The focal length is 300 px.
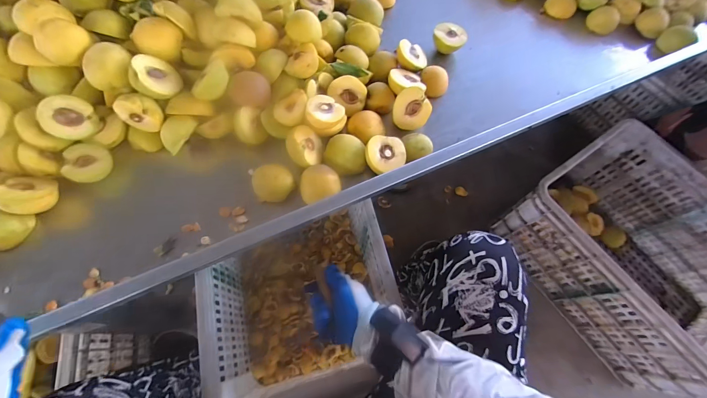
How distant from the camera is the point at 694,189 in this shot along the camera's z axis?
0.714 m

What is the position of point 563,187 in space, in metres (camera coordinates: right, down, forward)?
(0.674, -0.035, 0.979)

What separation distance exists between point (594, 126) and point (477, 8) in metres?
0.619

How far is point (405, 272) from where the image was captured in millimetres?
660

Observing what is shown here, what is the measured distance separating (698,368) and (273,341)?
2.777ft

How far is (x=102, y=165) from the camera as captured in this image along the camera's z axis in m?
0.486

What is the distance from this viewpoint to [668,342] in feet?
1.942

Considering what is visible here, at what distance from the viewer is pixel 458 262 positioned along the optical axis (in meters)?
0.420

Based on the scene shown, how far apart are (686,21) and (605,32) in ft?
0.508

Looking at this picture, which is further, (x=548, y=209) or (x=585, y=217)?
(x=585, y=217)

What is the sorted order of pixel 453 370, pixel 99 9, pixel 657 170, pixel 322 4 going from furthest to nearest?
pixel 657 170, pixel 322 4, pixel 99 9, pixel 453 370

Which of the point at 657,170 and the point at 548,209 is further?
the point at 657,170

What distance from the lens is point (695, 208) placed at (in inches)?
29.08

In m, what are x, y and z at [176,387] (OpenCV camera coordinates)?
(-0.283, 0.302, 0.487)

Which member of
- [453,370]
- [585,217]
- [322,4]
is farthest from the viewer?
[585,217]

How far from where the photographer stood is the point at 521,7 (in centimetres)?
73.1

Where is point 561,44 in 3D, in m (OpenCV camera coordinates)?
(0.484, -0.360, 0.710)

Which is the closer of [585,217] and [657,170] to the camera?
[657,170]

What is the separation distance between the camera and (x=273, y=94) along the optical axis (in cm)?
52.4

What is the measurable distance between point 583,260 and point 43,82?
41.06 inches

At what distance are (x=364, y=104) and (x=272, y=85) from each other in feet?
0.528

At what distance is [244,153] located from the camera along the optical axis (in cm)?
54.7

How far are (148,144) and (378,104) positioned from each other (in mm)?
399
